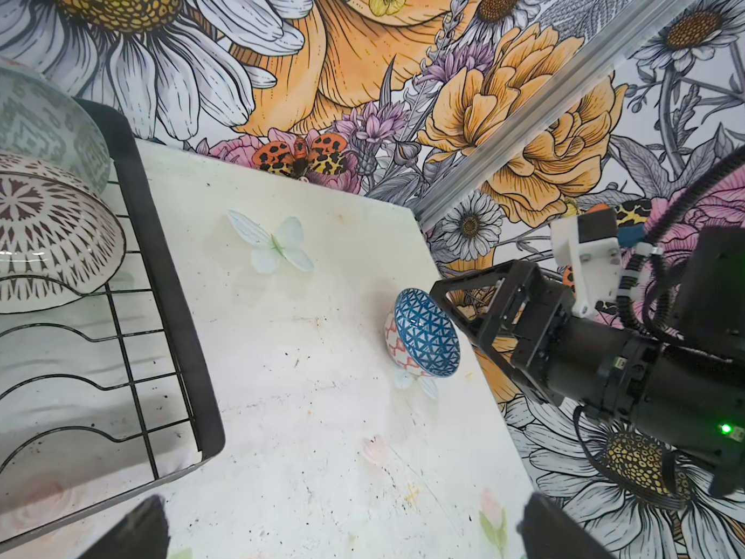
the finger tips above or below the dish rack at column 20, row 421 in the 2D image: Below
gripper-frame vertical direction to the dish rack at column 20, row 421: Down
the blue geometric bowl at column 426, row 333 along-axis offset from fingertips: 35.9 cm
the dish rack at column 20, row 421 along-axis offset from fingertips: 11.0 cm
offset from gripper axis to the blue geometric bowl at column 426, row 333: Right by 10.3 cm / down by 15.3 cm
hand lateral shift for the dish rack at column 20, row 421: Left by 20.3 cm
